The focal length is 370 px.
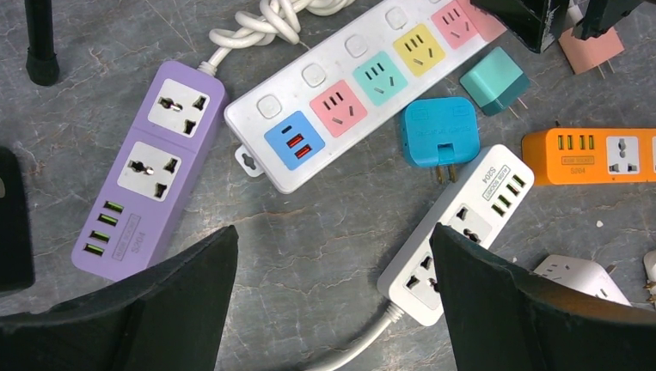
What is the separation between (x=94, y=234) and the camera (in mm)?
256

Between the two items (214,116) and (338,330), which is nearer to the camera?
(214,116)

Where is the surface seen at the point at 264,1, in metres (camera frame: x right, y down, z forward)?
(-0.046, -0.133, 0.271)

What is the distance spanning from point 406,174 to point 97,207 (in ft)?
0.770

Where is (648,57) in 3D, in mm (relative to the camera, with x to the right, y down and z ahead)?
(327, -130, 366)

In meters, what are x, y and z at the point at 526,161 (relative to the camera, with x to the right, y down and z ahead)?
(0.180, -0.022, 0.331)

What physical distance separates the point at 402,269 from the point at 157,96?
0.220 meters

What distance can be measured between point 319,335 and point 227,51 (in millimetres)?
237

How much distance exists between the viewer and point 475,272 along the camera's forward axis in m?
0.102

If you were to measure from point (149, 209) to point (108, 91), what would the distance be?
10.3 centimetres

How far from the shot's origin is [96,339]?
0.063m

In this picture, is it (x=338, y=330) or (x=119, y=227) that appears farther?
(x=338, y=330)

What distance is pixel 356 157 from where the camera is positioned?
1.034ft

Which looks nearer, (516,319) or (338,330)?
(516,319)

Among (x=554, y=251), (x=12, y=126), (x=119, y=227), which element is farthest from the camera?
(x=554, y=251)

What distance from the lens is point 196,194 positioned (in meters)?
0.295

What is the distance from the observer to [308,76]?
0.927 ft

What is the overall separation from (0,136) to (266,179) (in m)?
0.193

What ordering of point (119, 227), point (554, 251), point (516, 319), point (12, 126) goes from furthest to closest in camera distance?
point (554, 251), point (12, 126), point (119, 227), point (516, 319)

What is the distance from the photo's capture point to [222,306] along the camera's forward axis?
128mm

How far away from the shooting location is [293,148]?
27.8 centimetres

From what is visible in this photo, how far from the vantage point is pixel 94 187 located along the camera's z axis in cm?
28.5

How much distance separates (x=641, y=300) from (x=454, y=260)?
0.361 meters
